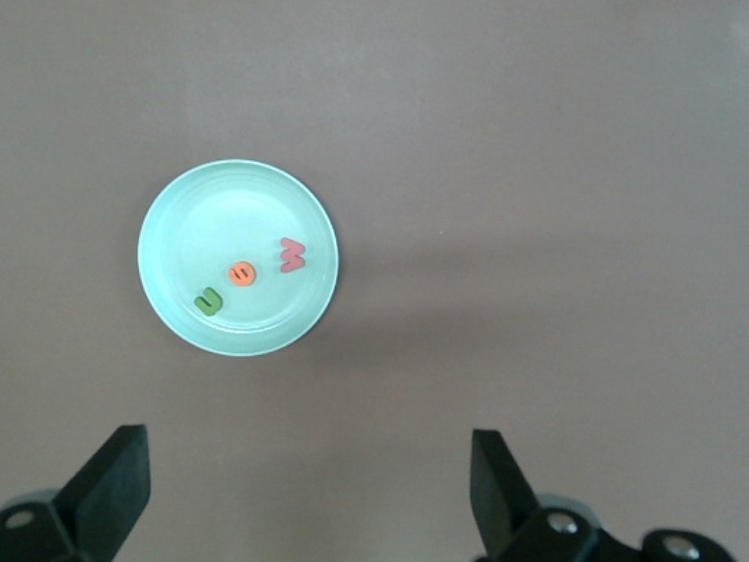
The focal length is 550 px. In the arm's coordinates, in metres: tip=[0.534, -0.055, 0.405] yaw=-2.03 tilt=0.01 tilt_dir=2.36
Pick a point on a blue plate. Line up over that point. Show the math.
Blue plate: pixel (239, 246)
Spot straight below the gripper: (338, 251)
Gap right in the image ≈ -0.102 m
Gap up in the image ≈ 0.003 m
Image right, in the arm's axes = (cos(yaw), sin(yaw)) = (cos(-2.03), sin(-2.03)) = (-0.443, -0.896)
Image up, in the arm's axes = (-sin(yaw), cos(yaw)) = (0.896, -0.443)
Move = gap right · image right + gap up · image up = -0.102 · (-0.443, -0.896) + 0.003 · (0.896, -0.443) = (0.048, 0.090) m
Goal = tip + move = (0.534, -0.055) + (0.048, 0.090) = (0.582, 0.035) m
Length of the move = √(0.048² + 0.090²) = 0.102 m
Already lined up (within 0.02 m)? 0.102 ≥ 0.02, so no
